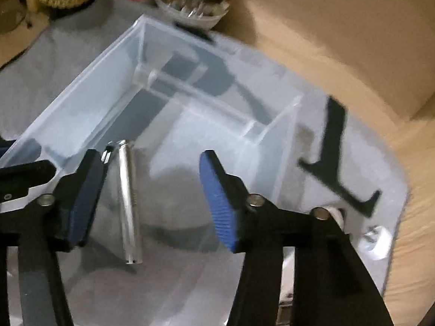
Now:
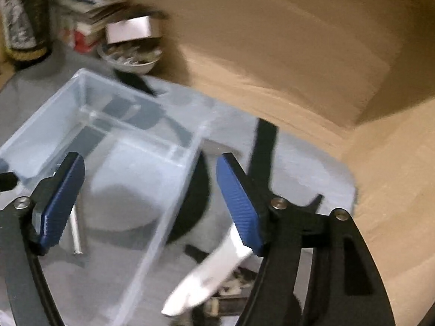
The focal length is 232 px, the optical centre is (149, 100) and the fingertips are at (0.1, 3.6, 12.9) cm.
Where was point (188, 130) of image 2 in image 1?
[262, 102]
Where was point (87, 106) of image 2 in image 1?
[144, 64]
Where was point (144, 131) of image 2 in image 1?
[214, 99]
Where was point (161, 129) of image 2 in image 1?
[233, 97]
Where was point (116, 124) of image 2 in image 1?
[180, 88]
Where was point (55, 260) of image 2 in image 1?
[101, 266]
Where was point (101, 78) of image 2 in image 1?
[167, 28]
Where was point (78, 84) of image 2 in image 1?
[136, 36]
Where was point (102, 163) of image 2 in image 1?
[164, 137]
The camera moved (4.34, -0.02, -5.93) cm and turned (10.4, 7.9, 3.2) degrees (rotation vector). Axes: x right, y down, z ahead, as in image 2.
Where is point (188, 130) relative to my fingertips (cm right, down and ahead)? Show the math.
Same point in image 1: (262, 102)
Lens distortion: too large to triangulate
Estimated depth ≈ 31.3 cm
Right of the camera = (x - centre x) * depth / focal length = (188 - 149) * 31.3 / 232 = 5.3 cm
Down from the camera = (y - centre y) * depth / focal length = (130 - 100) * 31.3 / 232 = 4.0 cm
From the fingertips = (right, down, depth) - fingertips = (5.3, 4.0, 31.3) - (0.1, 3.6, 12.9) = (5.2, 0.4, 18.4) cm
Between the fingers? no
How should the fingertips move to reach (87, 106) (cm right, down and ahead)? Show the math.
Same point in image 1: (144, 64)
Lens distortion: too large to triangulate
Estimated depth ≈ 30.2 cm
Right of the camera ≈ -8.3 cm
Down from the camera ≈ 0.8 cm
From the fingertips = (right, down, depth) - fingertips = (-8.3, 0.8, 30.2) - (0.1, 3.6, 12.9) = (-8.4, -2.8, 17.3) cm
Between the fingers? no
